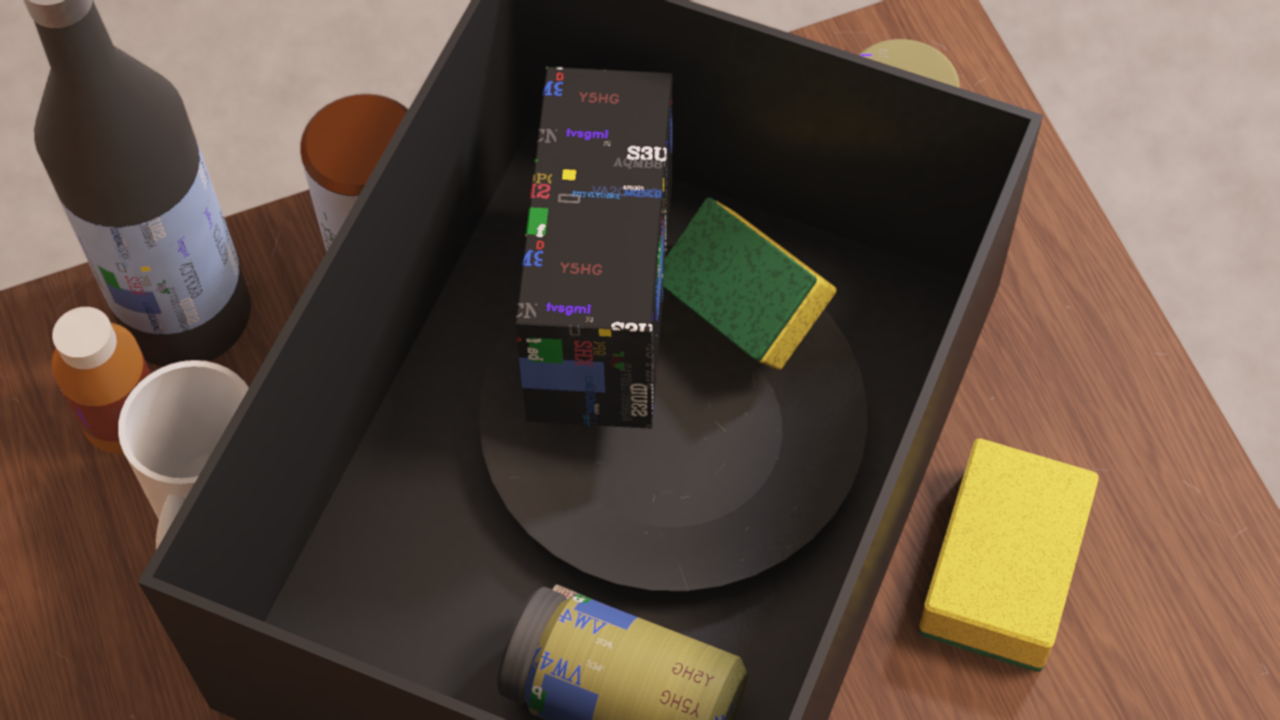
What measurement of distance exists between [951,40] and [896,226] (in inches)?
6.50

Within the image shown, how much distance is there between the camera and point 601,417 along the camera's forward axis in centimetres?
113.0

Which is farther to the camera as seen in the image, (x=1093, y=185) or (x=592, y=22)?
(x=1093, y=185)

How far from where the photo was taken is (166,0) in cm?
251.7

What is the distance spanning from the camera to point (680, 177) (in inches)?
49.71

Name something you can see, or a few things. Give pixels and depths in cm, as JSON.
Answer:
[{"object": "sponge", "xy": [1008, 555], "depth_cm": 110.9}, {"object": "jar", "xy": [613, 666], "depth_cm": 105.4}]

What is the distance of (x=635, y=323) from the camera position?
3.464ft

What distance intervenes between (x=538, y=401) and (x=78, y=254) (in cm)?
135.9

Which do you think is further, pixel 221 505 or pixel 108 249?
pixel 108 249

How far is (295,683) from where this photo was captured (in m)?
1.01

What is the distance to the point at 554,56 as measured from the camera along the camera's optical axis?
3.964 ft

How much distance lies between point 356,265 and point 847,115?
0.899 ft

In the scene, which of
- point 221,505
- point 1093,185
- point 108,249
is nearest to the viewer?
point 221,505

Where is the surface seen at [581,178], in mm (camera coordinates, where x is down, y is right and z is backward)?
(-94, -30, -1103)

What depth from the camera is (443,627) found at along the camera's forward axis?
1134 mm

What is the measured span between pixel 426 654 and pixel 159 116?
0.31 m

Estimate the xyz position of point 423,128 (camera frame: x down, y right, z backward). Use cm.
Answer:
(-12.0, -11.2, -110.8)

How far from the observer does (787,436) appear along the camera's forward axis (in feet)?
3.87
